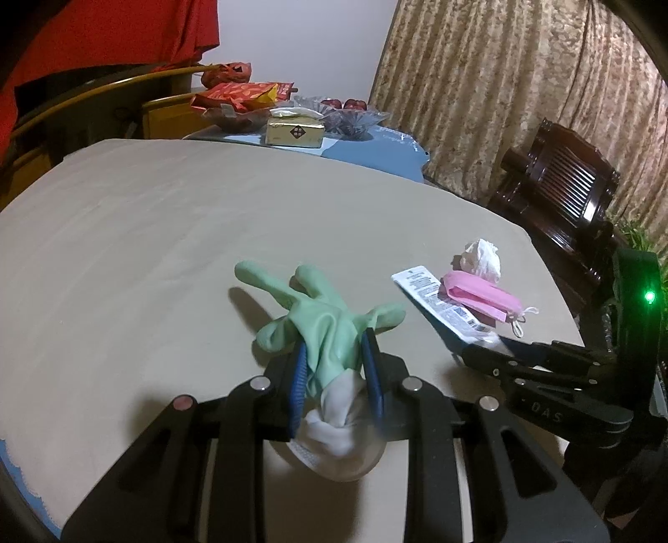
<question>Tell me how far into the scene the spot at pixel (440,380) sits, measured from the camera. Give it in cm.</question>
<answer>17.1 centimetres</answer>
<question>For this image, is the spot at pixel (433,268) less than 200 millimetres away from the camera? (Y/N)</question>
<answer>N</answer>
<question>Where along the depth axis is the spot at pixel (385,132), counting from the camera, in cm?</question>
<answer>79.5 centimetres</answer>
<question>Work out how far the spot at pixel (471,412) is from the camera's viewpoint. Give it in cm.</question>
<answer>6.6 centimetres</answer>
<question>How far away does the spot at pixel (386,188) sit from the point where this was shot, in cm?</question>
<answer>39.8 centimetres</answer>
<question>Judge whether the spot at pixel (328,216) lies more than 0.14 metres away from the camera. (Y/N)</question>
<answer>Y</answer>
